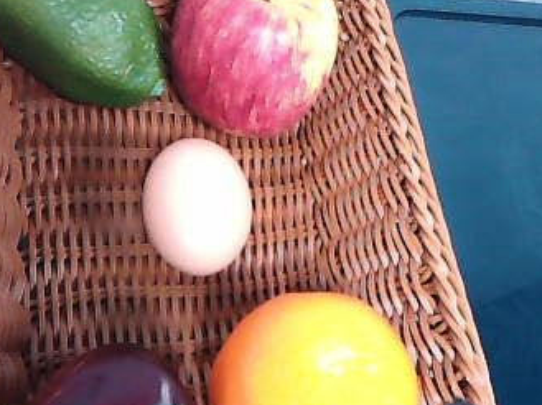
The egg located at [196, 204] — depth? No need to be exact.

About 295 mm.

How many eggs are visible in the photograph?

One egg

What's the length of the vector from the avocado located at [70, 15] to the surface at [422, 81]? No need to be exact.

About 198 mm.

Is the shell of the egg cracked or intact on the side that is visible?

Intact

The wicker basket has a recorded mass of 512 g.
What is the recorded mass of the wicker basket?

The recorded mass of the wicker basket is 512 g.

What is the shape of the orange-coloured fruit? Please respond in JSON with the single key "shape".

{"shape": "round"}

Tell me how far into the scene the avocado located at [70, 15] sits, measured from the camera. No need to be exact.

About 301 mm.

